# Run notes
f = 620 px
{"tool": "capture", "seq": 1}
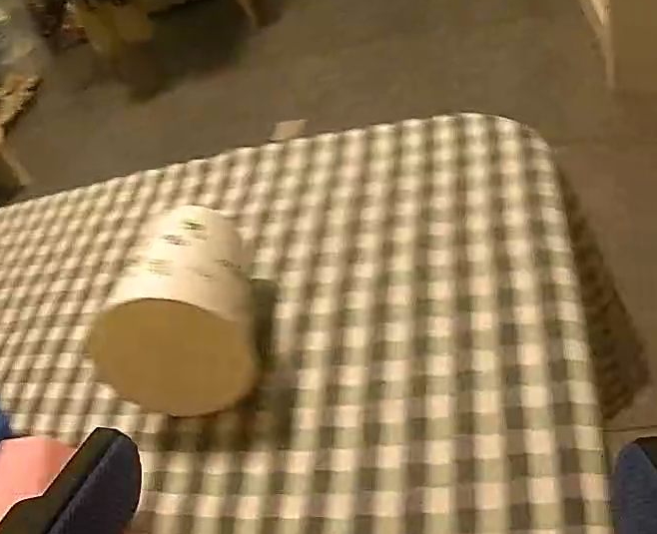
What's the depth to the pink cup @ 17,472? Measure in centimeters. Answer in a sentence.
The range from the camera to the pink cup @ 17,472 is 21.6 cm.
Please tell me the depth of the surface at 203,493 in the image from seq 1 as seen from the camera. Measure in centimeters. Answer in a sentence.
Relative to the camera, the surface at 203,493 in the image from seq 1 sits at a depth of 24.3 cm.
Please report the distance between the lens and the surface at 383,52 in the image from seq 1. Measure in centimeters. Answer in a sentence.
The depth at the surface at 383,52 in the image from seq 1 is 158.4 cm.
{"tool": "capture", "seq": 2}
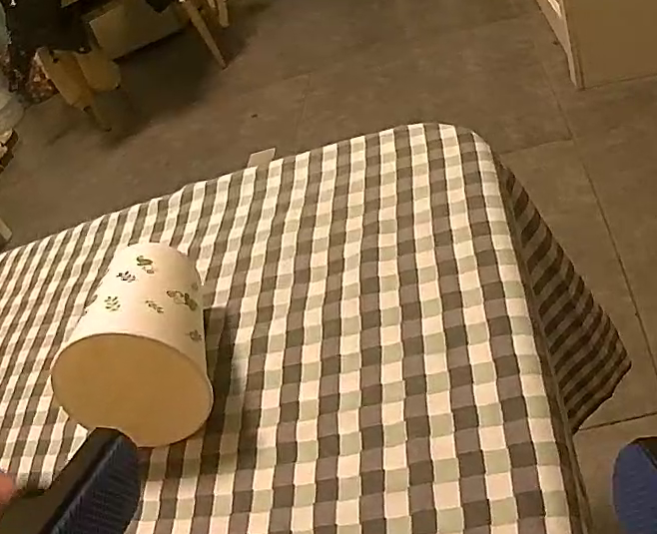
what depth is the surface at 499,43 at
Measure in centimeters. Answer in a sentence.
In camera coordinates, the surface at 499,43 has a depth of 145.4 cm.
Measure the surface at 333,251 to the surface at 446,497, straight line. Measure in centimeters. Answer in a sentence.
The vector from the surface at 333,251 to the surface at 446,497 has a length of 15.2 cm.
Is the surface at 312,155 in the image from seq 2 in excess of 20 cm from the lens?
Yes
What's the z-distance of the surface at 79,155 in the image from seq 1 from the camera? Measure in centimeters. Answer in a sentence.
The surface at 79,155 in the image from seq 1 is at a depth of 174.3 cm.
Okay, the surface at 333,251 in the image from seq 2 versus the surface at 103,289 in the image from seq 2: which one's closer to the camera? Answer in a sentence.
Between the surface at 333,251 in the image from seq 2 and the surface at 103,289 in the image from seq 2, the one more in the foreground is the surface at 103,289 in the image from seq 2.
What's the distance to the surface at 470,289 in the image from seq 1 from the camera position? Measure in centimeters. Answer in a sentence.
The distance between the camera and the surface at 470,289 in the image from seq 1 comes out to 27.4 cm.
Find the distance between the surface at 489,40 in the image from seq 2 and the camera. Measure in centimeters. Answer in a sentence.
The range from the camera to the surface at 489,40 in the image from seq 2 is 148.0 cm.
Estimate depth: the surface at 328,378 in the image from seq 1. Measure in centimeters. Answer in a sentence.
The depth at the surface at 328,378 in the image from seq 1 is 26.5 cm.
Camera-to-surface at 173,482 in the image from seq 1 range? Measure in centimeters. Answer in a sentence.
The surface at 173,482 in the image from seq 1 appears at a camera distance of 25.1 cm.
